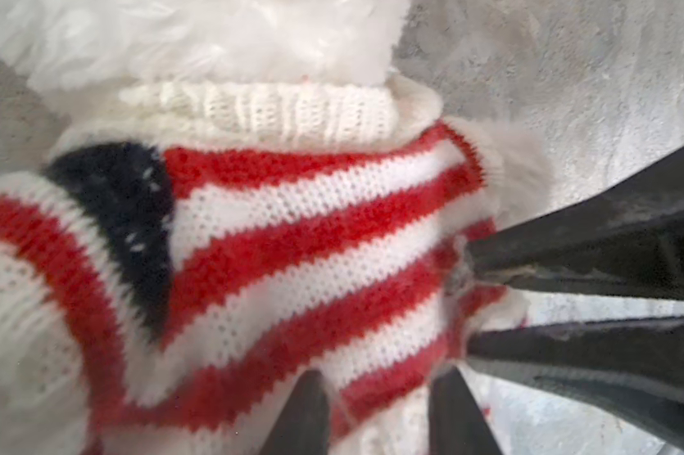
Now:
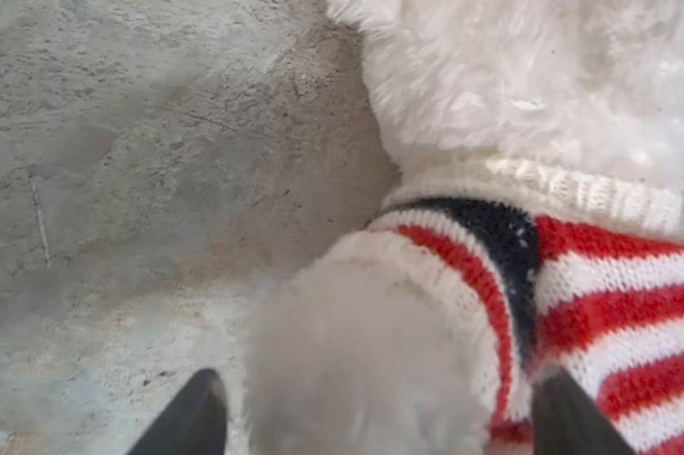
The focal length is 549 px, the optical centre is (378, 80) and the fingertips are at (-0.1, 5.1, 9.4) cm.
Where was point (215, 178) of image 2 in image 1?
out of view
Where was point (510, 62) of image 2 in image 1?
out of view
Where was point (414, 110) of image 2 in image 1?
[31, 49]
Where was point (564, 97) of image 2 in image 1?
out of view
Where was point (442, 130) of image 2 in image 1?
[61, 66]
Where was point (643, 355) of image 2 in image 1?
[328, 290]
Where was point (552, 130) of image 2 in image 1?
[185, 38]
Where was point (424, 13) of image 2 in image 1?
out of view
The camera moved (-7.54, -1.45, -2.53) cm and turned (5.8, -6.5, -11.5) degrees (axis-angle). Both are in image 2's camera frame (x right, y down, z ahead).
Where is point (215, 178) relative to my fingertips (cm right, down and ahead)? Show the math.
In image 1: out of view, so can't triangulate
Depth by eye ≈ 17.6 cm
Right of the camera ≈ -5.2 cm
Down from the camera ≈ 2.9 cm
From the fingertips = (right, down, depth) − fingertips = (-5.2, 2.9, 17.6) − (-0.1, 5.1, 9.4) = (-5.1, -2.2, 8.2) cm
Would the fingertips close on that exact spot? no
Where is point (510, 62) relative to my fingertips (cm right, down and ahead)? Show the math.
In image 1: out of view, so can't triangulate
Depth by eye ≈ 14.6 cm
Right of the camera = (x − centre x) × depth ÷ focal length = (510 − 378) × 14.6 ÷ 549 = 3.5 cm
Down from the camera = (y − centre y) × depth ÷ focal length = (62 − 80) × 14.6 ÷ 549 = -0.5 cm
From the fingertips = (right, down, depth) − fingertips = (3.5, -0.5, 14.6) − (-0.1, 5.1, 9.4) = (3.6, -5.6, 5.2) cm
Would the fingertips close on that exact spot? no
